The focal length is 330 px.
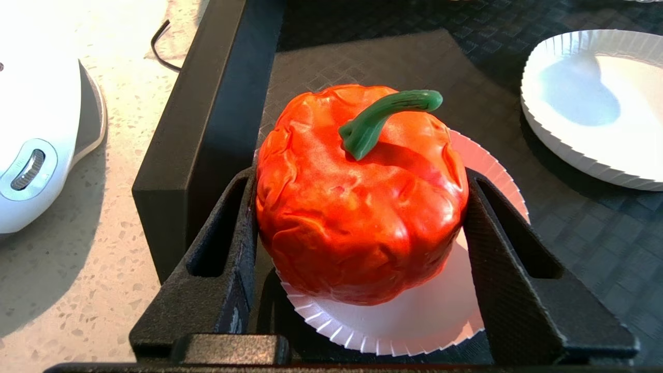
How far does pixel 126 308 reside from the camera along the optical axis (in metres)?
0.149

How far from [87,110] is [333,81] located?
0.148m

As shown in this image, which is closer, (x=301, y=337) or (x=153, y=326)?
(x=153, y=326)

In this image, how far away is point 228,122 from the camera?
17.1 centimetres

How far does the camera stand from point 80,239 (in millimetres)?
167

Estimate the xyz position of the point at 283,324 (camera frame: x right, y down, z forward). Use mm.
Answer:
(-20, 59, 139)

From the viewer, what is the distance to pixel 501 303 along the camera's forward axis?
0.265 feet

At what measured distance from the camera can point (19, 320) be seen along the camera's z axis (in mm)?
147

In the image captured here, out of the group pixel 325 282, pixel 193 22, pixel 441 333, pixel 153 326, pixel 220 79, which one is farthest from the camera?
pixel 193 22

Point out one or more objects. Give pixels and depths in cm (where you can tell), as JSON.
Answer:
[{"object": "black tray", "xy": [207, 104], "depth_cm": 16.4}, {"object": "green stem", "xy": [383, 114]}, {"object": "speckled table", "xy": [77, 258], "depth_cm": 16.2}, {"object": "small white paper plate", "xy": [414, 321], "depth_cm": 12.7}]

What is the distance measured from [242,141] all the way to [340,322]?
0.346 ft

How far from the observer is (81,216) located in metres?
0.174

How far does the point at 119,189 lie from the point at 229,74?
87 millimetres

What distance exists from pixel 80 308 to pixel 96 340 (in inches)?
0.70

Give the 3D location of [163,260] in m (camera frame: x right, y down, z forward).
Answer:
(-0.070, 0.031, 0.138)

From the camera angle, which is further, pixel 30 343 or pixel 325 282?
pixel 30 343

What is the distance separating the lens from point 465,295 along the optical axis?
0.429ft

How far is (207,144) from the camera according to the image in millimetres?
154
